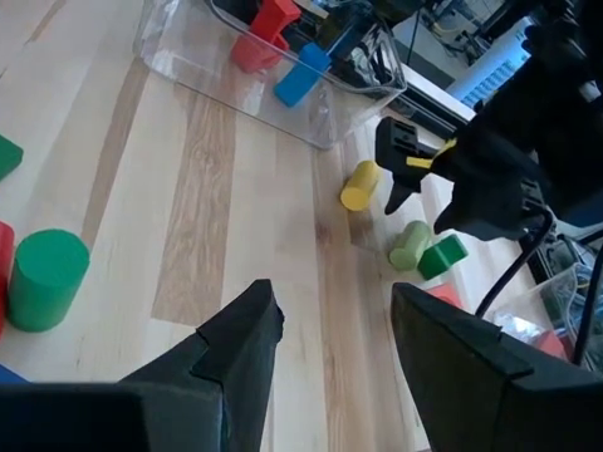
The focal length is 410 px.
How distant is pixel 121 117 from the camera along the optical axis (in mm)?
324

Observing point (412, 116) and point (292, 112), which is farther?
point (412, 116)

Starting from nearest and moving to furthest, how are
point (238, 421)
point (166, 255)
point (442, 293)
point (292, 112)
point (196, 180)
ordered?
point (238, 421), point (166, 255), point (196, 180), point (442, 293), point (292, 112)

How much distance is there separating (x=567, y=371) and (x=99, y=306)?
242mm

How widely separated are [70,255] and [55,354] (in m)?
0.066

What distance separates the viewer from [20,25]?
0.313 meters

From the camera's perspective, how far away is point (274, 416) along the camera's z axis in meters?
0.268

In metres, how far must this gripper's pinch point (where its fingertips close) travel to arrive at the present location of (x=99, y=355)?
0.179

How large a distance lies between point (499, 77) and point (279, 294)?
6.326 feet

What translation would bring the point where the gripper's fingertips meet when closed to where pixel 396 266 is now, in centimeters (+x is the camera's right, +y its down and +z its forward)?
(8.8, 2.4, 31.7)

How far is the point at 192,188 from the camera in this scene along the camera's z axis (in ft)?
1.078

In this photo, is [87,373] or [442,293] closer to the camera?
[87,373]

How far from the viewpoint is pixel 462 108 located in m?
0.796

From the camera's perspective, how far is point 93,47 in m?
0.345

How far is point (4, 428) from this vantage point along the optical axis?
36 millimetres

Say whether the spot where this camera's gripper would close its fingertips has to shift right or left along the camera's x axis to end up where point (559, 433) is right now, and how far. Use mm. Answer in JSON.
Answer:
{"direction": "right", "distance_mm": 20}

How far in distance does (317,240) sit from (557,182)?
196mm

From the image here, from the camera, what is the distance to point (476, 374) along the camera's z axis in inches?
2.56

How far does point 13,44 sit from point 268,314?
336 millimetres

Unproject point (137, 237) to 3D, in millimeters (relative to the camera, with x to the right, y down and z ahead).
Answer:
(-112, 8, 278)

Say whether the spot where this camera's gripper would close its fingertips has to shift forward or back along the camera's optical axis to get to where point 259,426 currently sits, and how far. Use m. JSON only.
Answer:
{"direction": "back", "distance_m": 0.026}

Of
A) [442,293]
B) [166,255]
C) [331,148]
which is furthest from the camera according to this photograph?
[331,148]

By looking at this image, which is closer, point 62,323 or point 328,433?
point 62,323

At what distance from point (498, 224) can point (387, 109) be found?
1.098ft

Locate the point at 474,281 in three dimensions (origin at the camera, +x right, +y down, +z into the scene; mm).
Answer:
(213, 69, 504)

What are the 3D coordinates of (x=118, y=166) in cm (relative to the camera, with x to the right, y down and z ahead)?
(-13.4, -4.4, 29.9)

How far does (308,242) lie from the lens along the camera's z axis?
1.222 feet
